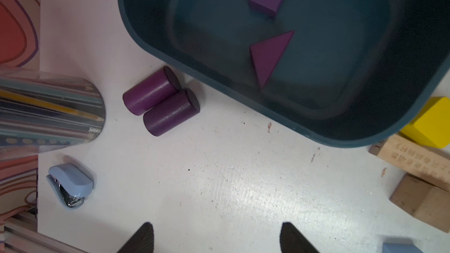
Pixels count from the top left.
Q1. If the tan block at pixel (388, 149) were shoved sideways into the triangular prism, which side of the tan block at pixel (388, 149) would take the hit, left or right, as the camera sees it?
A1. Left.

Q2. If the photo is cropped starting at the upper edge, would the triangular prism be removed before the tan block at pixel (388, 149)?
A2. Yes.

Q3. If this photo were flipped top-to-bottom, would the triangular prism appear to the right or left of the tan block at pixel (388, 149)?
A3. Left.

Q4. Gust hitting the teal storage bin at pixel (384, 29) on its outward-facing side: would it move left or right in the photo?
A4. Left.

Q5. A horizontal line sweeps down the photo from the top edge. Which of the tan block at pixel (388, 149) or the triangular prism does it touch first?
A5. The triangular prism.

